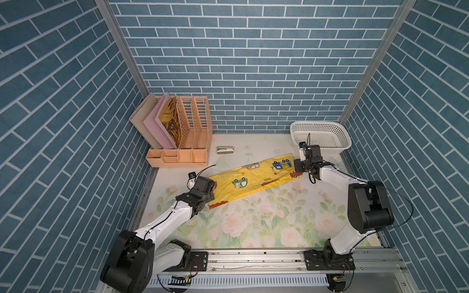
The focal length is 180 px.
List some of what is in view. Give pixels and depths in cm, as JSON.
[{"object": "grey white stapler", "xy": [220, 150], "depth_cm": 111.2}, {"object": "yellow brown patterned book", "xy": [170, 117], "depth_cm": 101.8}, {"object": "peach desk file organizer", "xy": [196, 116], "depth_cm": 110.4}, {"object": "beige folder board", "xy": [139, 117], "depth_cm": 90.2}, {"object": "pink folder board", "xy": [150, 122], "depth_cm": 90.5}, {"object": "aluminium base rail", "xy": [355, 260], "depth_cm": 76.5}]
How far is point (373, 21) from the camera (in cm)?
76.8
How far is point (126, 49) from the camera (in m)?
0.83
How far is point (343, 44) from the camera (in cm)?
83.7
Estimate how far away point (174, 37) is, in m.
0.81
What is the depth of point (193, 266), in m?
0.73
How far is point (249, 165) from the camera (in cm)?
105.1
